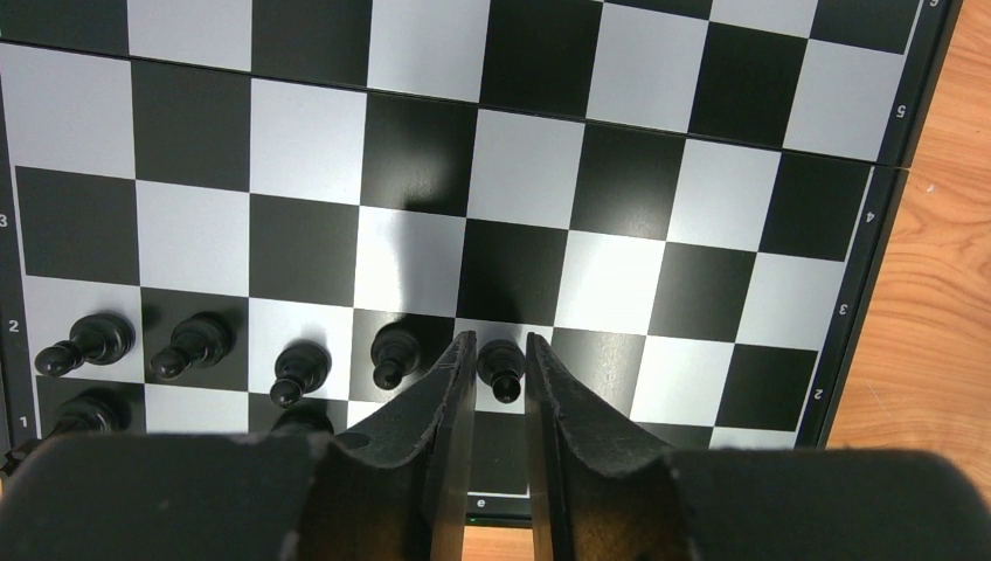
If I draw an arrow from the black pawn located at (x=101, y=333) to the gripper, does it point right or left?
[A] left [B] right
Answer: B
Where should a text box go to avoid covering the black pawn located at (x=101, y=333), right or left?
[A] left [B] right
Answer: B
